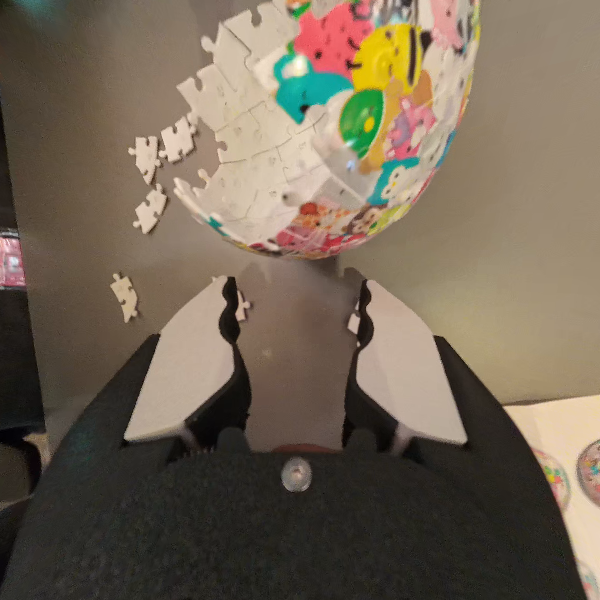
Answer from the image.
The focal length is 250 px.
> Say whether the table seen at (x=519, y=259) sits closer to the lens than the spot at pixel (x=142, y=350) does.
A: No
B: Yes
A: No
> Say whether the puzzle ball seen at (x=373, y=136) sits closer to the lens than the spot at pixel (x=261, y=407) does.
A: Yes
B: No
A: Yes
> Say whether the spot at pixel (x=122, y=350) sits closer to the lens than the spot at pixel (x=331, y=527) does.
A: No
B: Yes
A: No
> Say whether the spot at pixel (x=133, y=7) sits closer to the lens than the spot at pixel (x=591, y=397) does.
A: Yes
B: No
B: No
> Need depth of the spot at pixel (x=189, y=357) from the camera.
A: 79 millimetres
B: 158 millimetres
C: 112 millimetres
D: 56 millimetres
A: 79 millimetres
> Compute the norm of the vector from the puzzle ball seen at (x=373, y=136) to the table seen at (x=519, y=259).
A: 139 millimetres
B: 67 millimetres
A: 139 millimetres
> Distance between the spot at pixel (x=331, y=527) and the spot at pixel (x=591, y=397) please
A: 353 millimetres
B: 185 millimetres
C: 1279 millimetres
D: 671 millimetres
B: 185 millimetres
